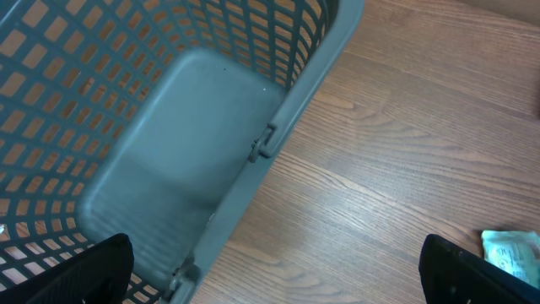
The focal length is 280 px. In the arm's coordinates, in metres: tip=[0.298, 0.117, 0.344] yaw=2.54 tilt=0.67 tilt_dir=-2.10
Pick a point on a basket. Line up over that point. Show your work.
Basket: at (158, 89)
Going straight down, the gripper lands at: (281, 219)
Error right in the picture ≈ -0.211 m
Error up in the picture ≈ 0.213 m
Picture right, in the arm's axes = (cos(yaw), sin(yaw)) = (cos(2.54), sin(2.54)) = (-0.824, 0.566)
Picture up, in the arm's axes = (-sin(yaw), cos(yaw)) = (-0.566, -0.824)
Move = error right * picture right + error up * picture up = -0.211 * (-0.824, 0.566) + 0.213 * (-0.566, -0.824) = (0.053, -0.295) m
New position = tip + move = (0.298, 0.117) + (0.053, -0.295) = (0.351, -0.178) m
Distance to move = sqrt(0.053^2 + (-0.295)^2) = 0.300 m
Lined up already (within 0.02 m)? 0.300 >= 0.02, so no
